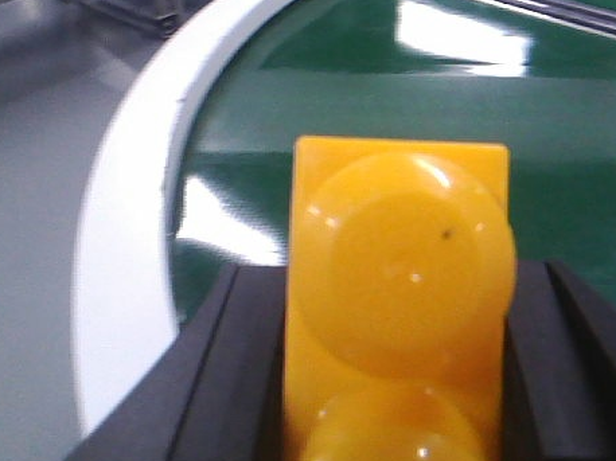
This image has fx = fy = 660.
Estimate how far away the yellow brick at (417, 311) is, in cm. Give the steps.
Actual span ≈ 3.2 cm
Endpoints: (286, 306), (505, 316)
Span in the image = √((505 - 286)² + (316 - 306)²) = 219 px
Distance = focal length · actual span / span in the image = 660 · 3.2 / 219 = 9.6 cm
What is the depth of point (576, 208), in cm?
59.1
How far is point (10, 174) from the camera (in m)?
1.946
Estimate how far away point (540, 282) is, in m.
0.108
